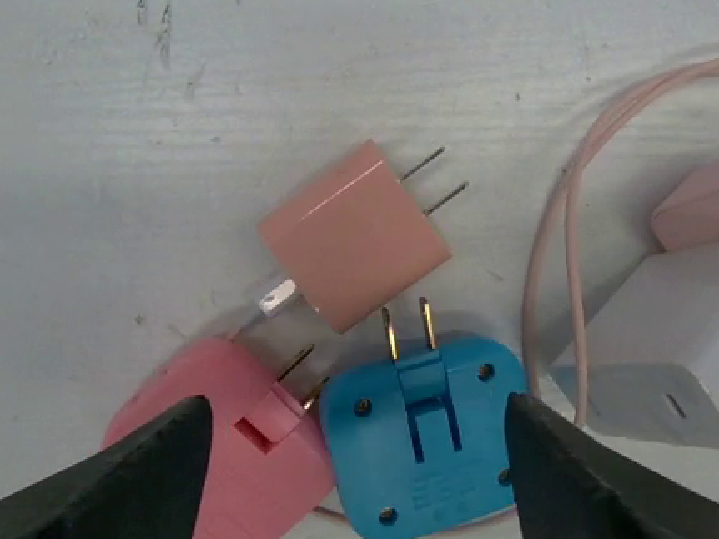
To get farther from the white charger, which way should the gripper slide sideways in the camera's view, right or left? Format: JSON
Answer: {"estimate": "left"}
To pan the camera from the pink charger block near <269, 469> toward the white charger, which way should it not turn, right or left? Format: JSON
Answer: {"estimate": "left"}
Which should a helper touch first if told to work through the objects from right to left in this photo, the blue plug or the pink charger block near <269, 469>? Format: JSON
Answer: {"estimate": "the blue plug"}
